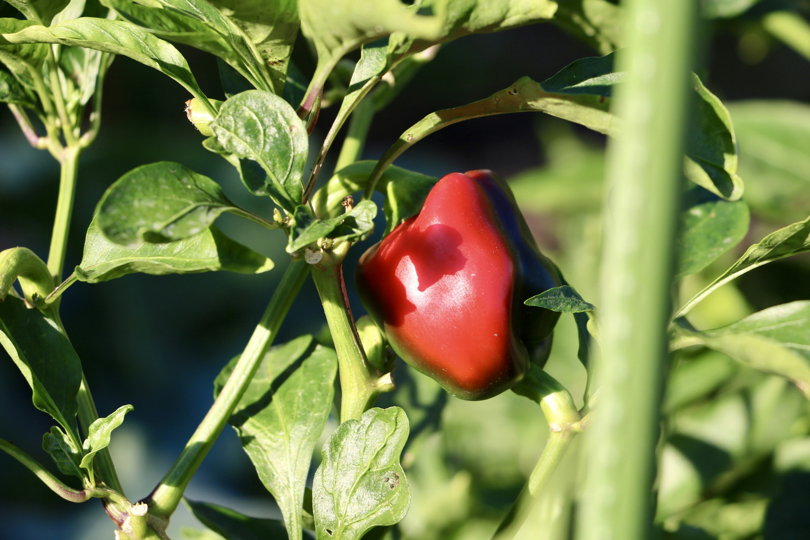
<question>How far off is the green leaf at (594, 112) from whoever took this picture in cm? Roughly is fine. Just the number.</question>
<answer>28</answer>
<question>In terms of depth, which comes first from the camera: pixel (126, 205) or the pepper stem at (347, 339)?</question>
<answer>pixel (126, 205)</answer>
<question>How much distance separates the camera from the ripe red pepper at (462, 287) in cm? Roughly is fine. Just the number.</question>
<answer>30</answer>
<question>From where the camera sits, does the young green leaf at (167, 257) lie nearer than pixel (616, 387)?</question>
<answer>No.</answer>
<question>Depth reading at the plant stem at (228, 395) in cm? Roughly is fine. Just the number.</question>
<answer>31</answer>
<question>Pixel (457, 310) — depth in cm? Roughly is fine. Just the number.</question>
<answer>30</answer>
<question>Say the depth of pixel (501, 358). (Unit: cm) Roughly is fine. Just the number.</question>
<answer>31</answer>
